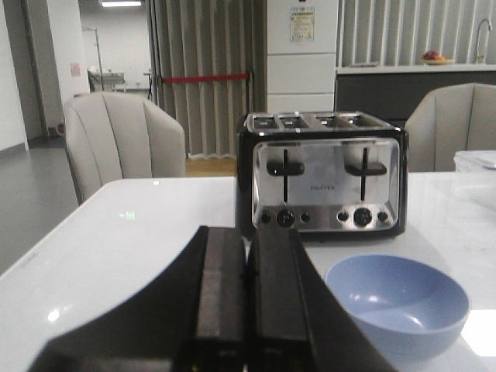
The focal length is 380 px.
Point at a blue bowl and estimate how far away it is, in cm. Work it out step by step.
Position in the image: (408, 308)
Opposite edges: (365, 254), (445, 349)
Apparent size = sqrt((445 - 365)^2 + (349 - 254)^2) = 124 px
True size ≈ 12.9 cm
Distance from the camera = focal length * true size / apparent size = 380 * 12.9 / 124 = 39.5 cm
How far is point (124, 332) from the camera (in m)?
0.067
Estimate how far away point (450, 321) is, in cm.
36.5
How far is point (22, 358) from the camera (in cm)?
37.0
